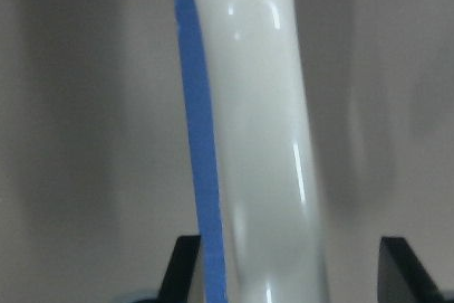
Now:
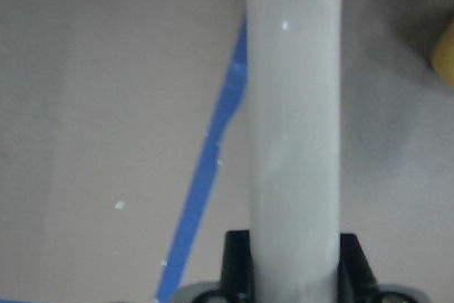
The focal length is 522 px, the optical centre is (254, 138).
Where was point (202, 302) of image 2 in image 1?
on the gripper
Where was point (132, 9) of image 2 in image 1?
out of view
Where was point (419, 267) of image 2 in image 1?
out of view
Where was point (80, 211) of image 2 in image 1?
out of view
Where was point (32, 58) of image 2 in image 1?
out of view
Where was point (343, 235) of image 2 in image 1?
on the gripper
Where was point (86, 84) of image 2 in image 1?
out of view
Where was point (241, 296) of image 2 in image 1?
on the gripper
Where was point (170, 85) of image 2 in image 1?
out of view
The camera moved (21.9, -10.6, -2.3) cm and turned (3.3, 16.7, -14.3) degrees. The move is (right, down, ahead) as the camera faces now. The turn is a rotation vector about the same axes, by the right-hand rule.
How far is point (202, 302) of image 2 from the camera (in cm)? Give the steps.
In image 1: it moves with the camera, so can't triangulate
Depth by eye ≈ 11.0 cm
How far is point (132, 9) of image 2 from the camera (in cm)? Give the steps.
In image 1: out of view, so can't triangulate
Depth by eye ≈ 19.5 cm
